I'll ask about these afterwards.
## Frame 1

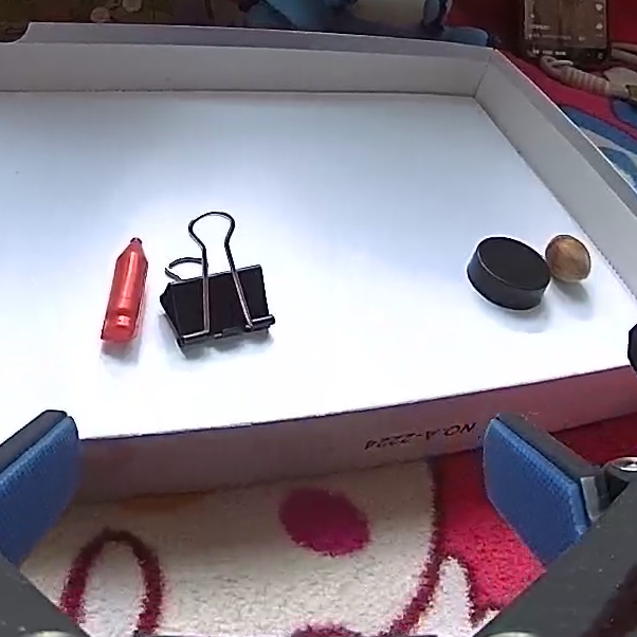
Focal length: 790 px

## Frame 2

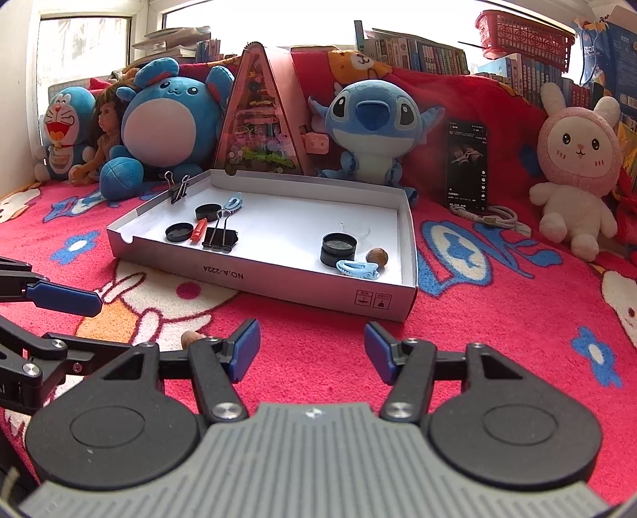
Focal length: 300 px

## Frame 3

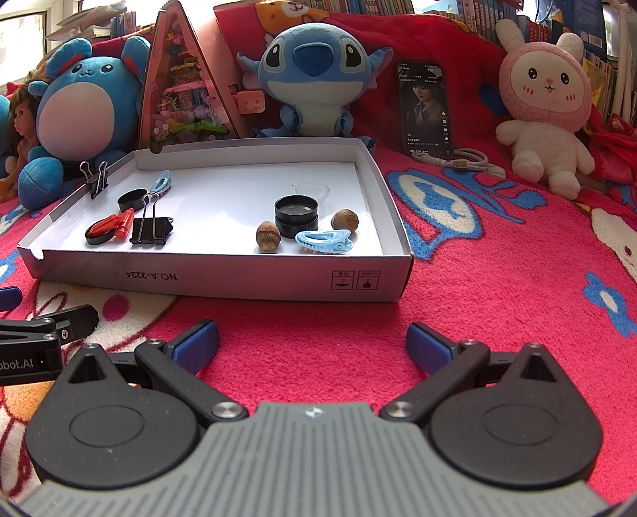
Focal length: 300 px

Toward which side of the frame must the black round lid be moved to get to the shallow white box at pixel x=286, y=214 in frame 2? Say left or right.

right

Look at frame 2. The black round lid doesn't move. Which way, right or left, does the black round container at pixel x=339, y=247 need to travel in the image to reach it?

left

